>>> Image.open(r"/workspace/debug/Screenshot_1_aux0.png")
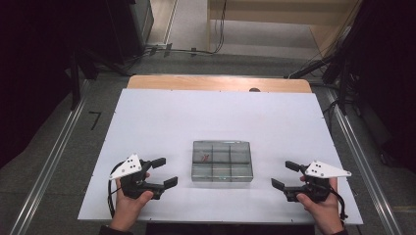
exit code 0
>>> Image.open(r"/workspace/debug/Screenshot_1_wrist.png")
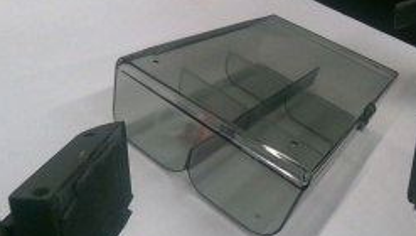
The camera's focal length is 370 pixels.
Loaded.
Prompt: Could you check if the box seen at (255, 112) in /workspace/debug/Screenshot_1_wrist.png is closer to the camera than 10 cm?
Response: no

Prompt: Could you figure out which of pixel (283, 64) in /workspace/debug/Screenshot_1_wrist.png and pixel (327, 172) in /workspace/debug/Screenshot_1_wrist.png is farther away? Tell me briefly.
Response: Pixel (283, 64) in /workspace/debug/Screenshot_1_wrist.png, I'd say.

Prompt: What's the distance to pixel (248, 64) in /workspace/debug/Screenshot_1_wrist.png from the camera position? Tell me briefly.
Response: 33.7 cm, roughly.

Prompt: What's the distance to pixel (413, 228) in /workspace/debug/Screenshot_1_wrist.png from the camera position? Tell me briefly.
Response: Roughly 22.3 cm.

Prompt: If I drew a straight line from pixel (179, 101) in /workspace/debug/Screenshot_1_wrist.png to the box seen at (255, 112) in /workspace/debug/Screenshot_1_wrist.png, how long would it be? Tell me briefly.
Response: Around 6.7 cm, point to point.

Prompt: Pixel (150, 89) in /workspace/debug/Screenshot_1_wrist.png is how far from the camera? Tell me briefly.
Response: Maybe 19.9 cm.

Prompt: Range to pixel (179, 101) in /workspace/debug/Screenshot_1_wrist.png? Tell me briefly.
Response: Estimated at 19.2 cm.

